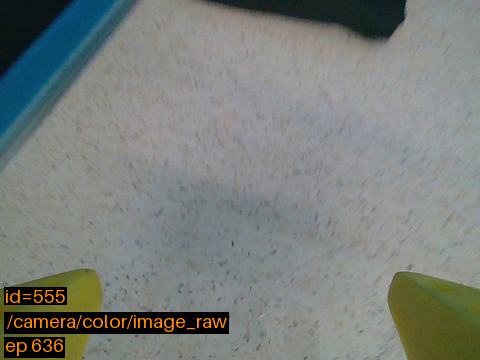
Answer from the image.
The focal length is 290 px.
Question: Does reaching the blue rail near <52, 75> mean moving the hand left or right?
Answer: Left

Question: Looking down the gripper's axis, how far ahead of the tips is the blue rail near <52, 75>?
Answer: 0.215 m

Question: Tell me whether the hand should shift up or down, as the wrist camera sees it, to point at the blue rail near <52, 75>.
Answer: Up

